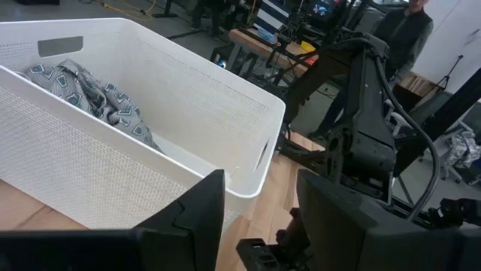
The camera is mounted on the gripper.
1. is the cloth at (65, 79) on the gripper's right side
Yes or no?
No.
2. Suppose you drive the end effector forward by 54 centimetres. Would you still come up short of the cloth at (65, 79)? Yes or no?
No.
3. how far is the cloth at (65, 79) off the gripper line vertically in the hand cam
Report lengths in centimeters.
Up: 1.7 centimetres.
